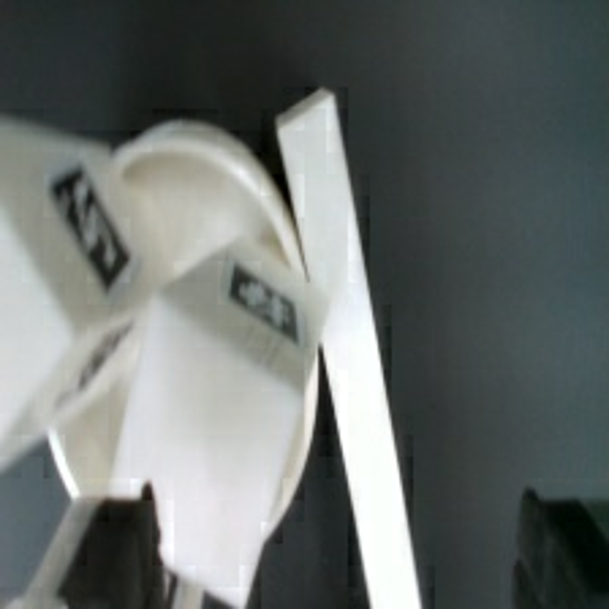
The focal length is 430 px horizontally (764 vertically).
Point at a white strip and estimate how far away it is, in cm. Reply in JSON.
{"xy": [308, 134], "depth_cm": 14.7}
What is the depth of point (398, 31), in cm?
17.5
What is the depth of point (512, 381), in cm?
20.7
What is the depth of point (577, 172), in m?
0.193
